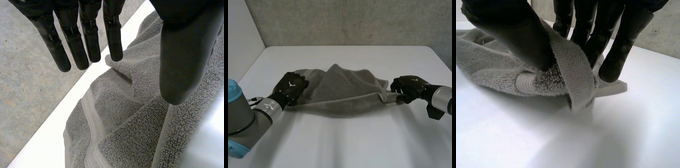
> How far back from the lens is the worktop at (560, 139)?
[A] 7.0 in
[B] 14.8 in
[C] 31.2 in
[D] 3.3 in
A
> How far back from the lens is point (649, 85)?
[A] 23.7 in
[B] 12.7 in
B
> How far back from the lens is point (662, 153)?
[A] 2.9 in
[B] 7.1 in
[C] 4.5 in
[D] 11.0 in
B
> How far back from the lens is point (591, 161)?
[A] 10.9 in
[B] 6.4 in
B
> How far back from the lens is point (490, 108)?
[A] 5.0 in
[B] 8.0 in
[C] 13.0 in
B
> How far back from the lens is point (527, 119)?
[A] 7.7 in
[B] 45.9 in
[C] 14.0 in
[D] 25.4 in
A
